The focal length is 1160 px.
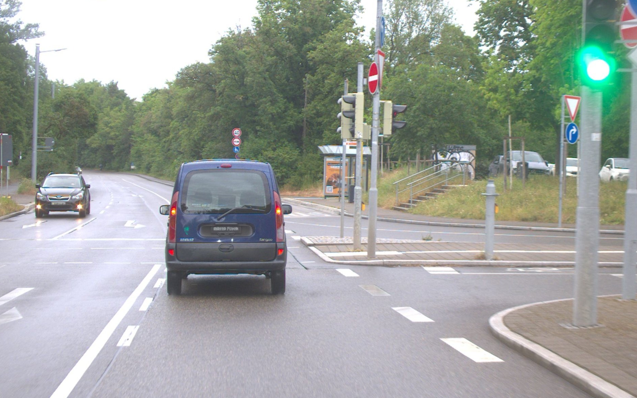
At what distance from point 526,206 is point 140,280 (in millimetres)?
21407

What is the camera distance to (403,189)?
49.6 metres

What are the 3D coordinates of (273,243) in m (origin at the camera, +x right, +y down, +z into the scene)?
(-0.56, 0.56, 14.71)

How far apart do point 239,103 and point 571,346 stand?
70.5 m

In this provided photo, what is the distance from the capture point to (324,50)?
73864 millimetres

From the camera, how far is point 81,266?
20067mm

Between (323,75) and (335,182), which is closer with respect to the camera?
(335,182)

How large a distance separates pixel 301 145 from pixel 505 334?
212 feet

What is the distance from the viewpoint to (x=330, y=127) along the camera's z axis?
77701mm

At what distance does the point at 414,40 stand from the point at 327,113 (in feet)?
25.4

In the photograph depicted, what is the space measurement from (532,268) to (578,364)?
11069 millimetres

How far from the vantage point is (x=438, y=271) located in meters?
19.3

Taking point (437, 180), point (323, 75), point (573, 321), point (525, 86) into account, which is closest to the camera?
point (573, 321)

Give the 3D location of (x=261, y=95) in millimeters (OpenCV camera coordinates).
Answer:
(-3863, -6962, 78838)

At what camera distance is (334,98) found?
7404 cm

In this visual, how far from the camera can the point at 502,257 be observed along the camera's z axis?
2116 cm

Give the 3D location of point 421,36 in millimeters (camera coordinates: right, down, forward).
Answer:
(6874, -10763, 77339)

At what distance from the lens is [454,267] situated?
20095 millimetres

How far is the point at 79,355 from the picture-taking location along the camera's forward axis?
1018cm

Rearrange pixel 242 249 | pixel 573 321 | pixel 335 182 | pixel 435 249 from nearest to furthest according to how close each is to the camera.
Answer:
pixel 573 321, pixel 242 249, pixel 435 249, pixel 335 182

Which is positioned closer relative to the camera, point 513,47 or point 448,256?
point 448,256

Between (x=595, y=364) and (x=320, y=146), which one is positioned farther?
(x=320, y=146)

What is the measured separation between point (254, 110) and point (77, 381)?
2811 inches
